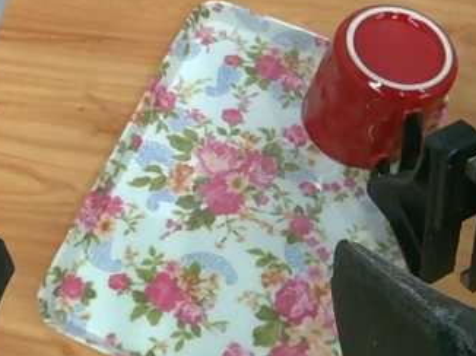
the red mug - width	8.2 cm.
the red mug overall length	11.4 cm.
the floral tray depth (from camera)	41.9 cm.
